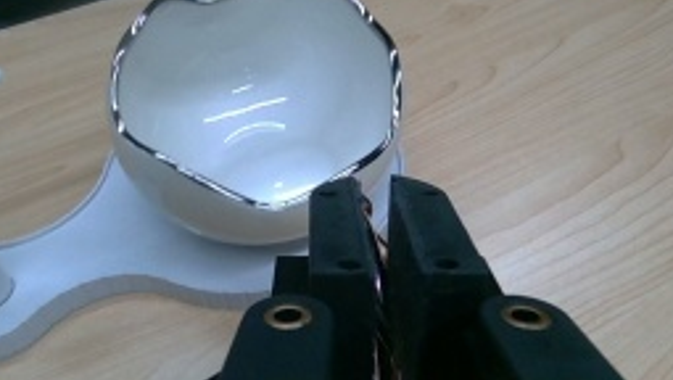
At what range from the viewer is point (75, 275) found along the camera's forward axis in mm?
273

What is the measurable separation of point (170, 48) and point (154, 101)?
0.029m

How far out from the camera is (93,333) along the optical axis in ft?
0.882

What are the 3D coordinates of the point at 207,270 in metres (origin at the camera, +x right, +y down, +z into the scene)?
(-0.063, 0.039, 0.276)

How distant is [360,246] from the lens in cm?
8.6

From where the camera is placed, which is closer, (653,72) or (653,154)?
(653,154)

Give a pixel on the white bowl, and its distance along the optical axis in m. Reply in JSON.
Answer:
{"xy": [252, 101], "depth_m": 0.324}

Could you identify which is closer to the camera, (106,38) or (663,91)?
(663,91)

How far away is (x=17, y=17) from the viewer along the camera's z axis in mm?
1631

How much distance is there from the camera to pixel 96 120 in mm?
369

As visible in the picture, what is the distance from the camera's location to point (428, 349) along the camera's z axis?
3.17 inches

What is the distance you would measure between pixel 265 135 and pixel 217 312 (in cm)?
9.8

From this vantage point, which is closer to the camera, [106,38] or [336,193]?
[336,193]

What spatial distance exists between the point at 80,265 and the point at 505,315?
25.5 cm

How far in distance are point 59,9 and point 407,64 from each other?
5.199ft

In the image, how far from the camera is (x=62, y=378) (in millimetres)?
255

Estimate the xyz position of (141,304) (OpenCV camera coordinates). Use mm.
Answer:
(-97, 57, 280)

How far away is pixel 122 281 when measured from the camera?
27.7cm
